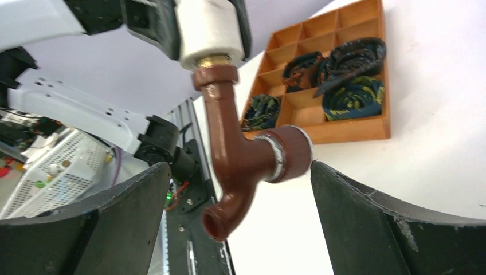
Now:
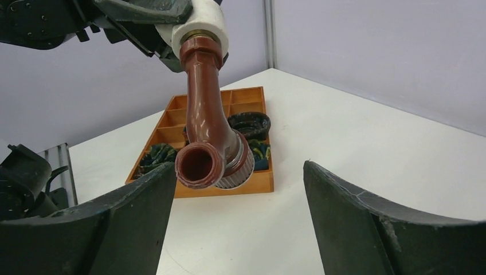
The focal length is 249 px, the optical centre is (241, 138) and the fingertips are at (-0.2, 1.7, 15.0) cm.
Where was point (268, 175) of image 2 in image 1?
[381, 121]
